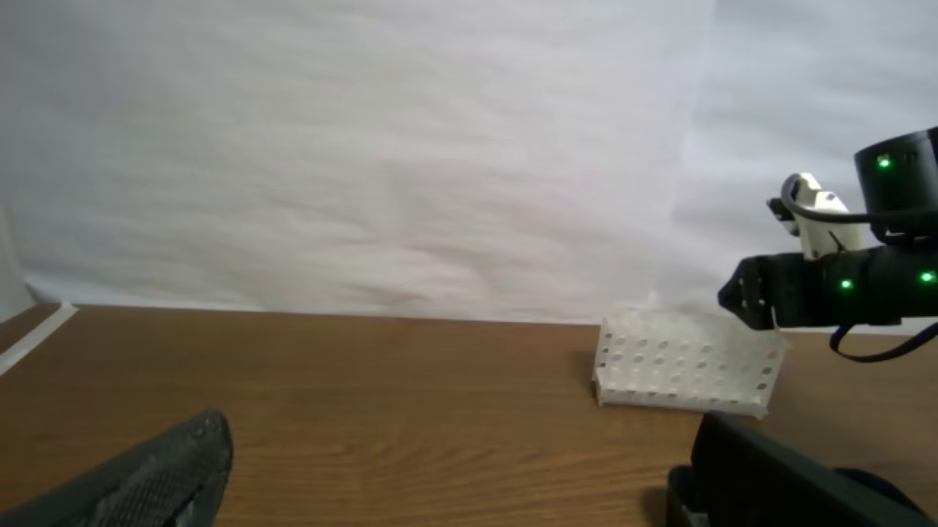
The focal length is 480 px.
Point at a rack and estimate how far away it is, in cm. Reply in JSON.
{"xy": [685, 363], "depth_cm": 50.0}
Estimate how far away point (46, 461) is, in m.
0.404
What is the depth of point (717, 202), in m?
0.630
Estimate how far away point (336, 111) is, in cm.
57.4
